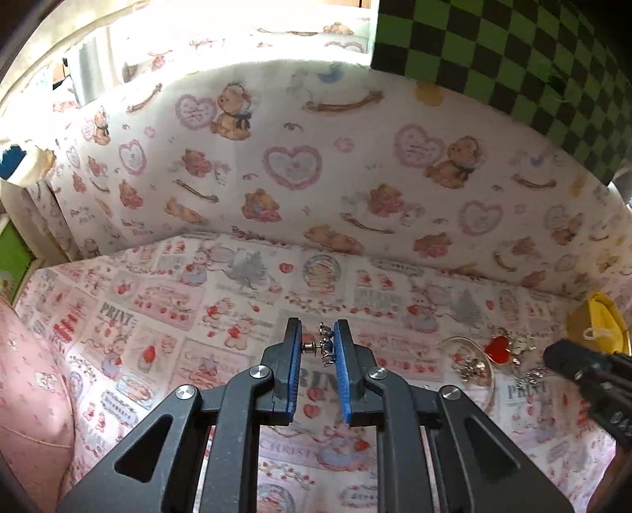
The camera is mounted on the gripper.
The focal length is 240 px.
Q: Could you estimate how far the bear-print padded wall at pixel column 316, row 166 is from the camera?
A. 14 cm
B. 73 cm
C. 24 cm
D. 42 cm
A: A. 14 cm
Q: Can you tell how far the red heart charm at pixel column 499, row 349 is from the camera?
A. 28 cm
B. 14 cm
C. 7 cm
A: B. 14 cm
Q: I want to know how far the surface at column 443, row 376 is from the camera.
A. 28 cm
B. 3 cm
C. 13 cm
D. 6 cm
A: C. 13 cm
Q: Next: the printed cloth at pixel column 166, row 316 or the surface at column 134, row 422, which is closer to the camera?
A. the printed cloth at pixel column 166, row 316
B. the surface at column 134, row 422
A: B. the surface at column 134, row 422
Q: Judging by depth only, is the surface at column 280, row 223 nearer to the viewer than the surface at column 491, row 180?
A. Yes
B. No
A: B. No
